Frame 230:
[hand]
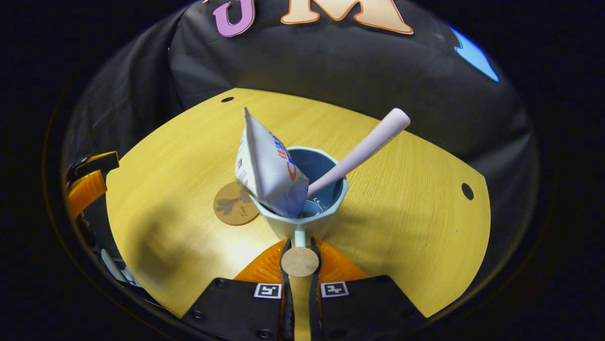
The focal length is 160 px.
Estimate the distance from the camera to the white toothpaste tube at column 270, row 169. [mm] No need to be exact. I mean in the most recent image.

68

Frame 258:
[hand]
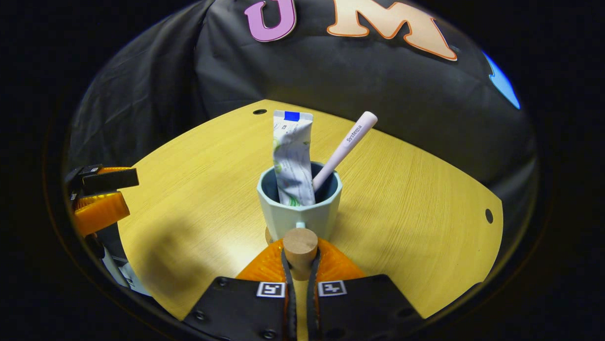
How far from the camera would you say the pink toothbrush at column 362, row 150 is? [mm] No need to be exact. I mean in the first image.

82

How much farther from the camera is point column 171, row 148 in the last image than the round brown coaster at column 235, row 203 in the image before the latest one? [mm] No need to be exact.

142

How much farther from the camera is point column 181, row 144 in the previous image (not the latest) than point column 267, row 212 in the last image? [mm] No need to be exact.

192

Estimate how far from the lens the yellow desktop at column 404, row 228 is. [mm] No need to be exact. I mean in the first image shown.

166

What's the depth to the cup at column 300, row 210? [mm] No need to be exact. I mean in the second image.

99

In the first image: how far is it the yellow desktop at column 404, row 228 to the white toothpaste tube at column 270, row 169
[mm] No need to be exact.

200

